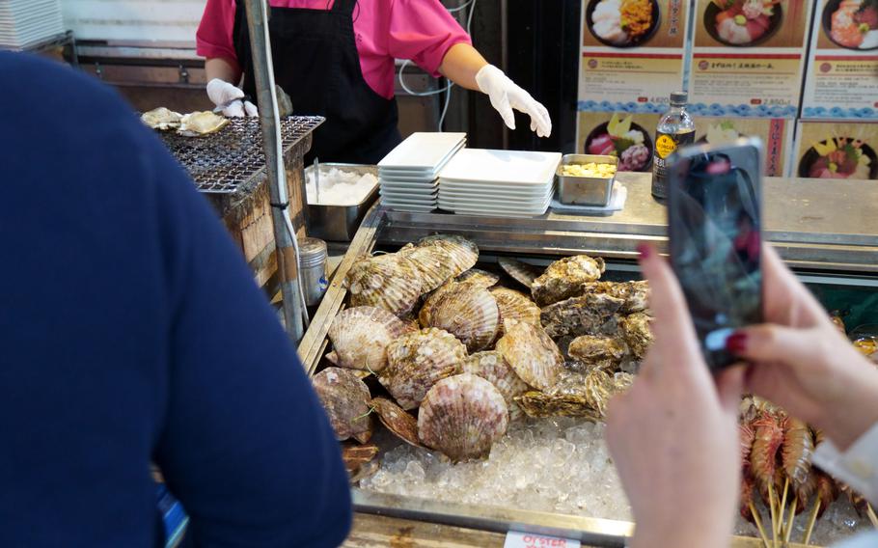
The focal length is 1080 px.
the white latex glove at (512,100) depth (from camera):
2.19 m
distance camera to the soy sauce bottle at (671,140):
1.86 m
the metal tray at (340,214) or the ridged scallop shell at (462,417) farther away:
The metal tray
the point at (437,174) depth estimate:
1.87 m
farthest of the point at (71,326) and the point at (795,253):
The point at (795,253)
